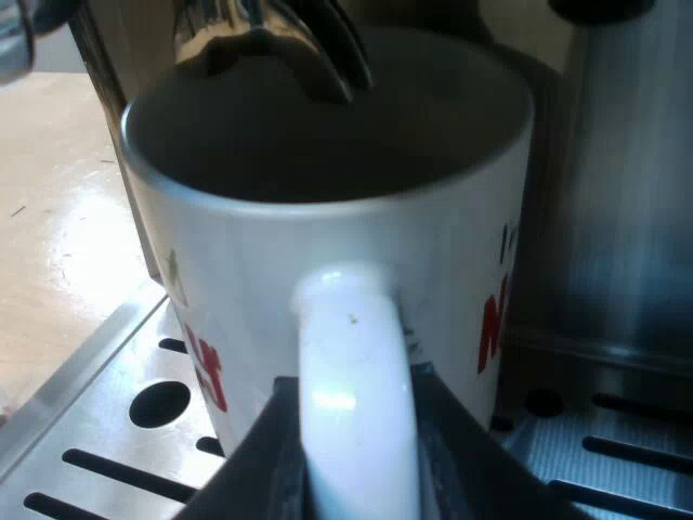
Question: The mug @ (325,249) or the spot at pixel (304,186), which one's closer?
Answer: mug @ (325,249)

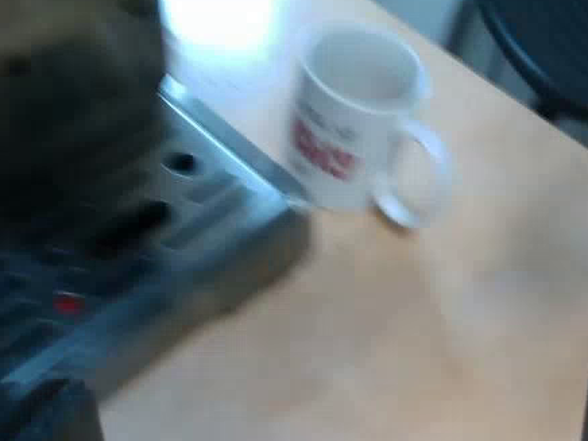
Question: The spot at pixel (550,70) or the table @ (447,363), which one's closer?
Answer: table @ (447,363)

